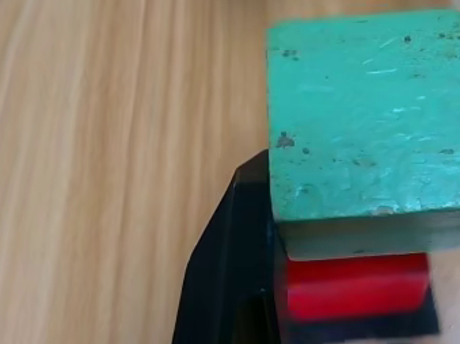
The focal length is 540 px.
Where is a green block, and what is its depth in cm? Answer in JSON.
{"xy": [387, 164], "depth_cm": 8.9}
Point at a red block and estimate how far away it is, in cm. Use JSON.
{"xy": [365, 286], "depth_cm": 13.7}
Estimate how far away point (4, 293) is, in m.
0.184
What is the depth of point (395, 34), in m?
0.098
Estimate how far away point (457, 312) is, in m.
0.167
